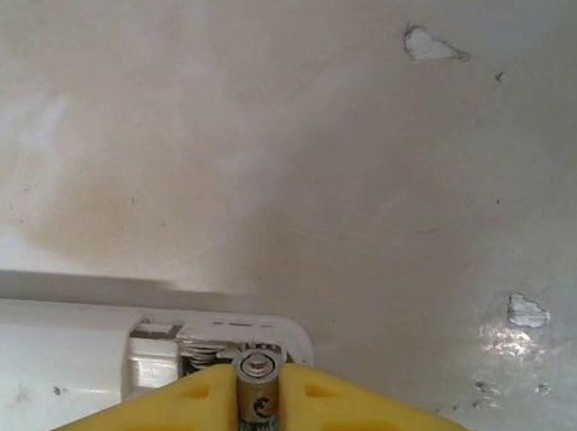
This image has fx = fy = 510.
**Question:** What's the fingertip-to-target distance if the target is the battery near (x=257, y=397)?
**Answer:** About 0.6 cm from the battery near (x=257, y=397).

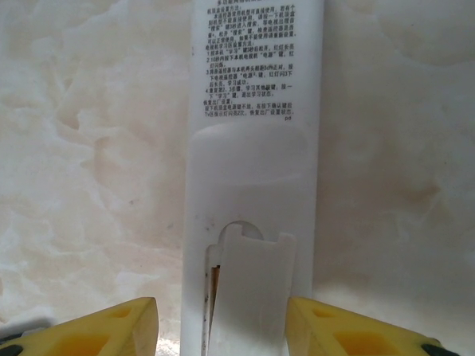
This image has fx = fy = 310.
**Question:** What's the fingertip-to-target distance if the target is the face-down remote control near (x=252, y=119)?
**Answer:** About 6.4 cm from the face-down remote control near (x=252, y=119).

